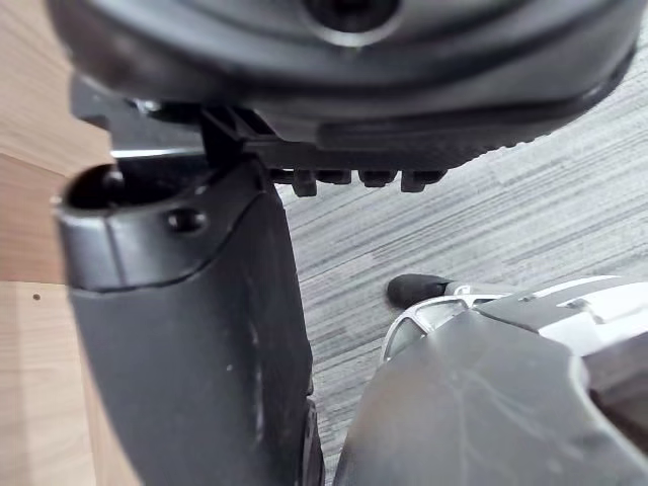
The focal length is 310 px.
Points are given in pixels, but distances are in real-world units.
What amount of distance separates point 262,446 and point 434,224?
55.1cm

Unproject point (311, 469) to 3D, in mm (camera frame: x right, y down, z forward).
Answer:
(-5, 61, 85)

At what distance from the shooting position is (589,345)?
8.5 centimetres

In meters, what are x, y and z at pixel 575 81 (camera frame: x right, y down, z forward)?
(0.040, -0.027, 0.049)

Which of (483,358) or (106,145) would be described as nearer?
(483,358)

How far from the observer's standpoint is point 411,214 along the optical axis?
0.582 m

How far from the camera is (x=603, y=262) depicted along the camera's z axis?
47.9 centimetres

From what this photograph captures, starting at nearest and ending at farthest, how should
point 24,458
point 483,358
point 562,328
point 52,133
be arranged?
point 483,358 < point 562,328 < point 52,133 < point 24,458

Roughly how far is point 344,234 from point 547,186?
361 millimetres

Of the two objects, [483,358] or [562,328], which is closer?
[483,358]

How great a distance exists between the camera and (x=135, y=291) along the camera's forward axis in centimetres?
4.8

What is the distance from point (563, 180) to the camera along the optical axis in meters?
0.514

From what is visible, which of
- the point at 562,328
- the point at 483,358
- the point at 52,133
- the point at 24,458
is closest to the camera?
the point at 483,358

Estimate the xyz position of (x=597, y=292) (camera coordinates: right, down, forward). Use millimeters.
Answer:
(89, 14, 102)

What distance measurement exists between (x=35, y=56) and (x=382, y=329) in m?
0.576

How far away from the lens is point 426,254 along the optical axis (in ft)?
1.841

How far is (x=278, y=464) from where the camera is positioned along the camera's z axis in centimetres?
6.5

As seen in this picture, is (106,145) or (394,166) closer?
(394,166)

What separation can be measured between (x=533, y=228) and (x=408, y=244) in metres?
0.204

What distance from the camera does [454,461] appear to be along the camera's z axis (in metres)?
0.061

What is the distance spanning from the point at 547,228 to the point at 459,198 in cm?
14.6

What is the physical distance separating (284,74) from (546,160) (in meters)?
0.627

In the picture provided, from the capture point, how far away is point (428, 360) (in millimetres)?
78
